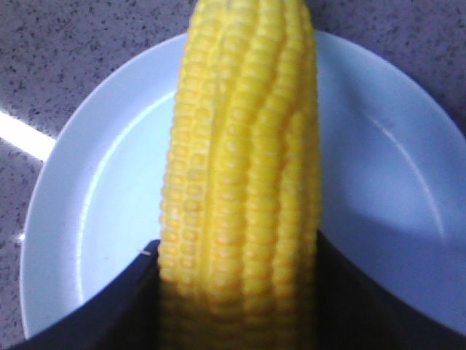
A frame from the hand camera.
What is the position of the bright yellow corn cob relative to the gripper's fingertip point, as x, y, z in inches with camera axes x forward, y left, z up?
(-0.9, 0.0, 0.9)
